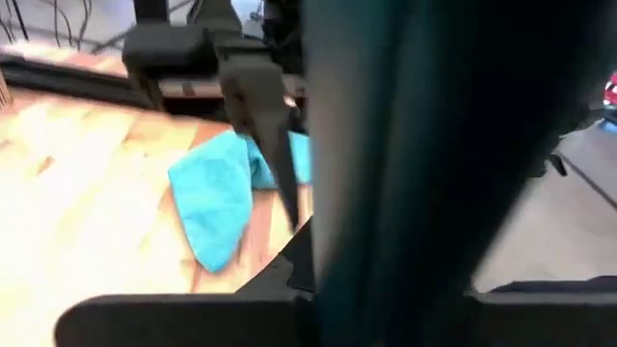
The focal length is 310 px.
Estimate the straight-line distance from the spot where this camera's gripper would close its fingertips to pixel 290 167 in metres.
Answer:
0.048

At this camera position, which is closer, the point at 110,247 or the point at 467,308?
the point at 467,308

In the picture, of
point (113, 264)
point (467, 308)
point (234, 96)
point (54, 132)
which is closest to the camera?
point (467, 308)

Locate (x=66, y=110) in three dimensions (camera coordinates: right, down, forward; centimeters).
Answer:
(-37.8, -10.3, 47.6)

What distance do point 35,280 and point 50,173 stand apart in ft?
0.496

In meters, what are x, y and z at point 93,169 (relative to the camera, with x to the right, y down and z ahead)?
(-0.278, -0.010, 0.395)

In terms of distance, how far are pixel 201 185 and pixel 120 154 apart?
0.531 ft

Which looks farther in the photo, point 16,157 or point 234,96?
point 16,157

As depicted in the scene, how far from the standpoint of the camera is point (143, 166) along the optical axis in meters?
0.416

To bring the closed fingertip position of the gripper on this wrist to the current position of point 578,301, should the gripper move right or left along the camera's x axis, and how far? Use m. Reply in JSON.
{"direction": "right", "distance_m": 0.020}

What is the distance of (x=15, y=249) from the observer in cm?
29.7

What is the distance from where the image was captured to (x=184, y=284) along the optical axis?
0.304 meters

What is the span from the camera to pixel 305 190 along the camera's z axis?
1.410 ft

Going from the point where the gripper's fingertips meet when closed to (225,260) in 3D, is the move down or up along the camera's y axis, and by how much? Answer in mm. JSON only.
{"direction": "down", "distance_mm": 67}

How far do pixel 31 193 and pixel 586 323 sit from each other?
1.533ft

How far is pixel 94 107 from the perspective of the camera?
19.51 inches

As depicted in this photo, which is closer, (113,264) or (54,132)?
(113,264)

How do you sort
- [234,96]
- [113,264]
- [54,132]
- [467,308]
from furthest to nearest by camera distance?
1. [54,132]
2. [113,264]
3. [234,96]
4. [467,308]

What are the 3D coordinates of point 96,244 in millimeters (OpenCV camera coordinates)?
(-220, 69, 317)

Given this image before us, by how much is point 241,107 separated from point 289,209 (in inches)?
2.12

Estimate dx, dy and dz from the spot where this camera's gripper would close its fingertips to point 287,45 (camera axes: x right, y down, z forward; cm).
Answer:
(-2.2, -8.6, 4.9)

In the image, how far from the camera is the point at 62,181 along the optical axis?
0.369m

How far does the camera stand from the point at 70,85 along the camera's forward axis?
0.507 metres

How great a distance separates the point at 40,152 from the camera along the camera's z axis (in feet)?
1.305

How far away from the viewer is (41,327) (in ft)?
0.827

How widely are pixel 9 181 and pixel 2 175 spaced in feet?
0.050

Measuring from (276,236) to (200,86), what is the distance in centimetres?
24.5
